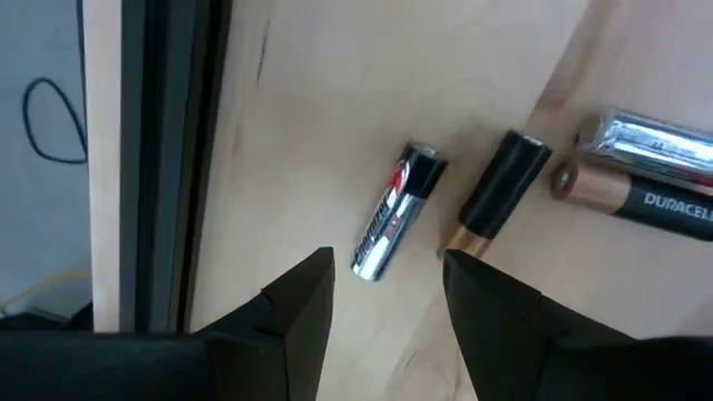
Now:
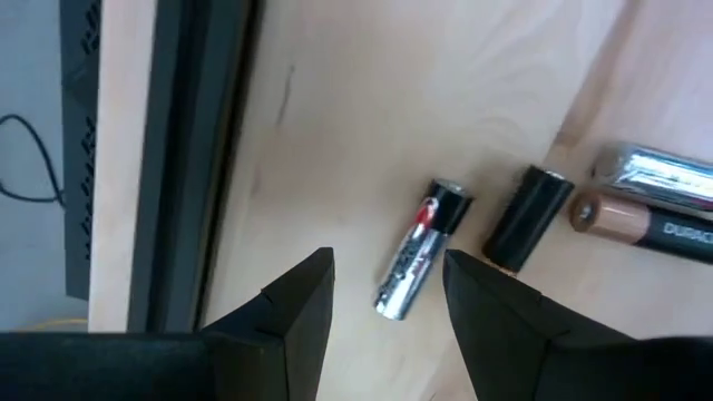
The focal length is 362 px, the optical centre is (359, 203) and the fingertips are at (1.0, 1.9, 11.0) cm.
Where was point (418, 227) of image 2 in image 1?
[392, 191]
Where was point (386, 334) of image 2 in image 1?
[363, 295]
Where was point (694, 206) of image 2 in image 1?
[678, 176]
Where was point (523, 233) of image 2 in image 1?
[499, 199]
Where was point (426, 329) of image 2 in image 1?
[402, 289]
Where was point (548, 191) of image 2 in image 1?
[525, 156]
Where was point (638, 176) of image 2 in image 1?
[621, 144]
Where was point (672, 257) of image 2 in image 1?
[652, 229]
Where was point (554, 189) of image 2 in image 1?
[531, 155]
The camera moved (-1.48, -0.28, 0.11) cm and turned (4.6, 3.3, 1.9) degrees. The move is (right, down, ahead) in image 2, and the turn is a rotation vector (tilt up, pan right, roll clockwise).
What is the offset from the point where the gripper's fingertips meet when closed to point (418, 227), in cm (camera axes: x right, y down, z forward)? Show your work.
Same point in image 1: (392, 191)
Lens distortion: small
With the camera's turn undone = (392, 191) rotated by (-4.6, -3.3, -1.9) degrees = (371, 219)
Parallax in x = 371 - 418 = -47 px
Pixels from centre = 371 - 359 = 12 px
Depth = (focal length * move right - pixels from centre * move ahead) / parallax = (362 * (-1.48) - 12 * 0.11) / (-47) = (-535.76 - 1.32) / (-47) = -537.08 / (-47) = 11.4 cm
Right of the camera = (x - centre x) * depth / focal length = (418 - 359) * 11.4 / 362 = 1.9 cm
Down from the camera = (y - centre y) * depth / focal length = (227 - 203) * 11.4 / 362 = 0.8 cm
Offset = (right, down, depth) - fingertips = (1.9, 0.8, 11.4) - (1.0, 1.9, 11.0) = (0.9, -1.1, 0.4) cm
If I closed now, would that point be between the fingertips? maybe
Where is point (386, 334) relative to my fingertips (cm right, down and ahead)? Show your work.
Same point in image 1: (363, 295)
Lens distortion: small
With the camera's turn undone = (363, 295) rotated by (-4.6, -3.3, -1.9) degrees = (346, 327)
Parallax in x = 346 - 386 = -40 px
Pixels from centre = 346 - 359 = -13 px
Depth = (focal length * move right - pixels from centre * move ahead) / parallax = (362 * (-1.48) - (-13) * 0.11) / (-40) = (-535.76 - (-1.43)) / (-40) = -534.33 / (-40) = 13.4 cm
Right of the camera = (x - centre x) * depth / focal length = (386 - 359) * 13.4 / 362 = 1.0 cm
Down from the camera = (y - centre y) * depth / focal length = (334 - 203) * 13.4 / 362 = 4.8 cm
Offset = (right, down, depth) - fingertips = (1.0, 4.8, 13.4) - (1.0, 1.9, 11.0) = (0.0, 2.9, 2.4) cm
If I closed now, would that point be between the fingertips? no
